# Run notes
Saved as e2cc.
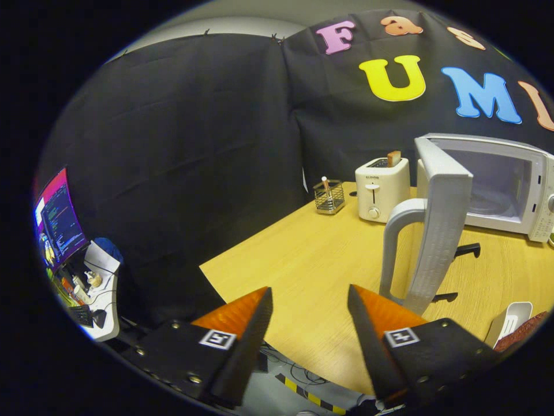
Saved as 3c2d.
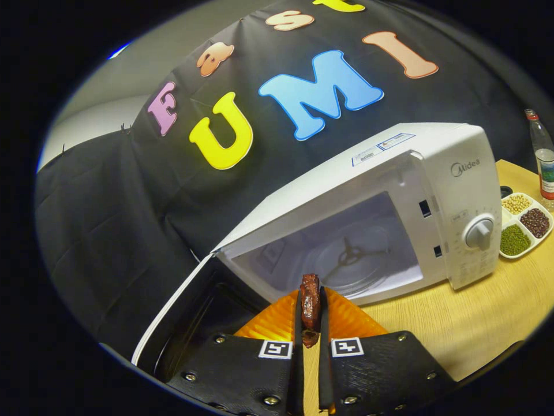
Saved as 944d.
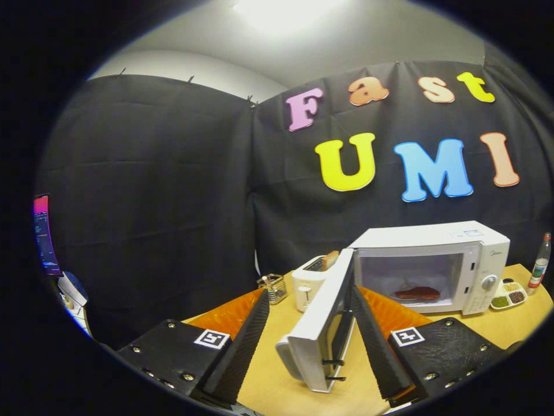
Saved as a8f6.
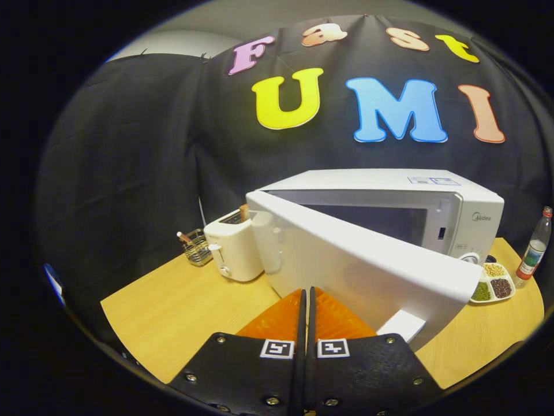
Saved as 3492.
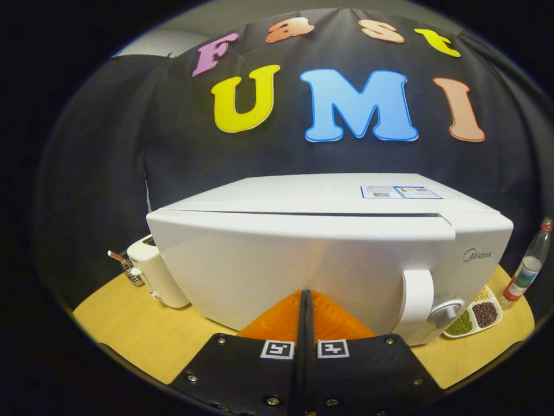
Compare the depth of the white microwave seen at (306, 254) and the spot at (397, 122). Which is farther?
That's the spot at (397, 122).

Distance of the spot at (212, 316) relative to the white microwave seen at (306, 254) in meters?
The distance is about 0.236 metres.

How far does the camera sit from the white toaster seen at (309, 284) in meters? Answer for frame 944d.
That's 0.457 metres.

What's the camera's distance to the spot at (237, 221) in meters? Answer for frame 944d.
Around 1.071 metres.

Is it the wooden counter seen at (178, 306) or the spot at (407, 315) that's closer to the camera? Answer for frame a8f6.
Going with the spot at (407, 315).

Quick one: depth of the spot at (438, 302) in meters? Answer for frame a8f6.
Roughly 0.054 metres.

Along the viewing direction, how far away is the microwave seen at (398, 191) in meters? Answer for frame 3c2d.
Looks like 0.140 metres.

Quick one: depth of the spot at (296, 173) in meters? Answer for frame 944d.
About 1.035 metres from the camera.

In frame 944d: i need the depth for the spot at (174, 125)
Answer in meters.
Roughly 0.805 metres.

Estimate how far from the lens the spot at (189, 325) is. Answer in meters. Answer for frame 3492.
That's 0.252 metres.

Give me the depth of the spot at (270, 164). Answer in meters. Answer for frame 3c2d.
Somewhere near 0.674 metres.

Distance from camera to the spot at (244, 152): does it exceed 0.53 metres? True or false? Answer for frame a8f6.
true

